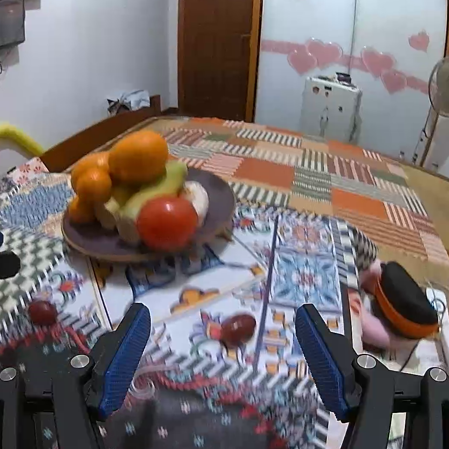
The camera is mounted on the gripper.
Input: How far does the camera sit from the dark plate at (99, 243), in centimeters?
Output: 24.2cm from the camera.
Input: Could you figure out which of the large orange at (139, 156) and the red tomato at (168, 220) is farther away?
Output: The large orange is deeper.
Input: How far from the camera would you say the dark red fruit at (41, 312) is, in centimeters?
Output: 17.2cm, roughly.
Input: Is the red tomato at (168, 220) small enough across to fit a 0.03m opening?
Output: no
